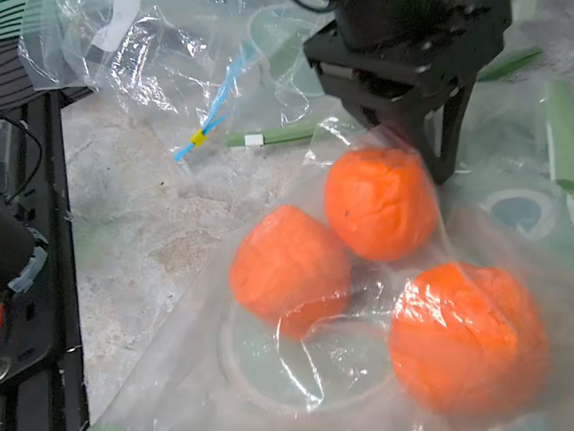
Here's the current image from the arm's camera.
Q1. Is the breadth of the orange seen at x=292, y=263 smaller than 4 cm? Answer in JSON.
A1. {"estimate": false}

